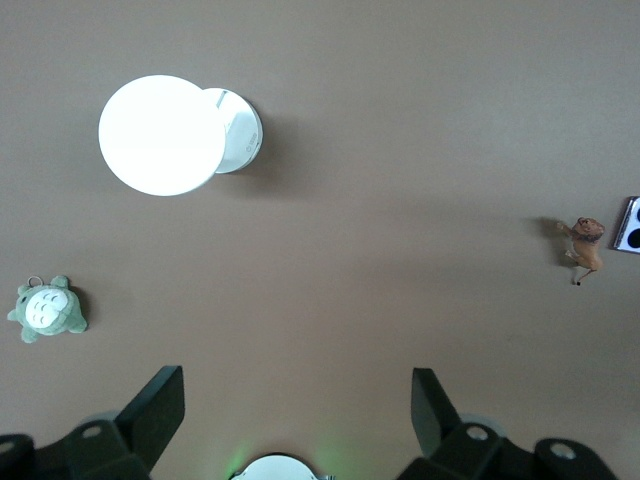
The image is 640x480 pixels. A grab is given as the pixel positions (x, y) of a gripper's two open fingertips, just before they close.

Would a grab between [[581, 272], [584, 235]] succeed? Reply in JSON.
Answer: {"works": false, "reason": "finger_hits_object"}

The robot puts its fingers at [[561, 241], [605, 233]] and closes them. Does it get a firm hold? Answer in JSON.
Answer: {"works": true}

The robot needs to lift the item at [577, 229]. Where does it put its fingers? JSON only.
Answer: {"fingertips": [[565, 251], [605, 239]]}

